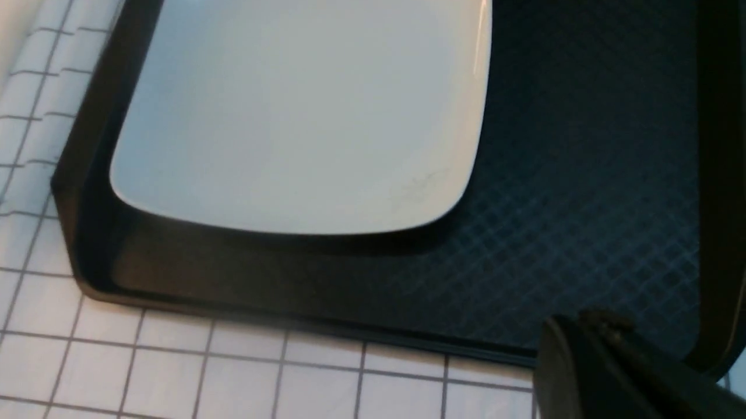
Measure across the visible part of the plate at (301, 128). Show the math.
True size ≈ 25.7 cm
Opposite edges: (126, 117), (482, 117)
Apparent size = 482 − 126 = 356 px
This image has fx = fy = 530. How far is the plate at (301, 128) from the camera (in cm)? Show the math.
Distance = focal length × true size ÷ apparent size = 530 × 25.7 ÷ 356 = 38.3 cm
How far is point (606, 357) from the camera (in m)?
0.093
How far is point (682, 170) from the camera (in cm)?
32.9
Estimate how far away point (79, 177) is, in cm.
35.9
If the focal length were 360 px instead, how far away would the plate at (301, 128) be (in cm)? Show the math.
Distance = focal length × true size ÷ apparent size = 360 × 25.7 ÷ 356 = 26.0 cm
